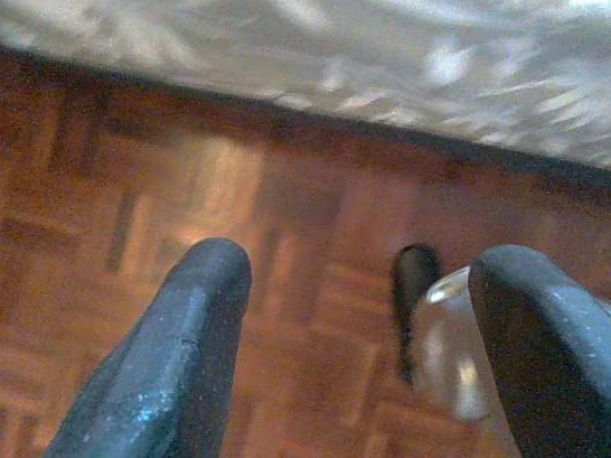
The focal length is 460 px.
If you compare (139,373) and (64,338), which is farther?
(64,338)

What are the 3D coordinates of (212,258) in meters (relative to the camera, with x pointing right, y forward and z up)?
(-0.018, 0.089, -0.006)

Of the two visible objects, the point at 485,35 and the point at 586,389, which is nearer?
the point at 586,389

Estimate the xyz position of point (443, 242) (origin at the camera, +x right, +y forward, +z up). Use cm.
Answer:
(20.2, 65.3, -2.0)

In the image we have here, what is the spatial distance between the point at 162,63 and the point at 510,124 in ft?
1.00

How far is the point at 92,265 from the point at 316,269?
37.3cm

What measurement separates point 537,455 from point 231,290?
6.0cm

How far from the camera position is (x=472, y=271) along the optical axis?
0.10m

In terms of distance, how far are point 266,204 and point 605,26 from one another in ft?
1.67

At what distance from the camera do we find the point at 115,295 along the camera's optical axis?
29.47 inches

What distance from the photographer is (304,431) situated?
0.70m

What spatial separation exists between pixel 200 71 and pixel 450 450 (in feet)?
2.03

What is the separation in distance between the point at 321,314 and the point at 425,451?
0.856 ft

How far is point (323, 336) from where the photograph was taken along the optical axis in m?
0.69

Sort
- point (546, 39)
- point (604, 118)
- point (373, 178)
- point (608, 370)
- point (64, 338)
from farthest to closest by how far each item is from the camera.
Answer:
point (64, 338) → point (373, 178) → point (604, 118) → point (546, 39) → point (608, 370)

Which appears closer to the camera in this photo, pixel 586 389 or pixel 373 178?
pixel 586 389

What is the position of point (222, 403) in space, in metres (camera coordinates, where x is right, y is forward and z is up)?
(-0.014, 0.078, -0.030)

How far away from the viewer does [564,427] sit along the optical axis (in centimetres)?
6.3

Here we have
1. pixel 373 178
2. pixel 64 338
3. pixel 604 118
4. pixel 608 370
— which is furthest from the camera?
pixel 64 338

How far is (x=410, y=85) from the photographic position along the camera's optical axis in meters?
0.35

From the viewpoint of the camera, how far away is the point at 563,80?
12.03 inches

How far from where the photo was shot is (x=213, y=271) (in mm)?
84

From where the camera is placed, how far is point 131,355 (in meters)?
0.06
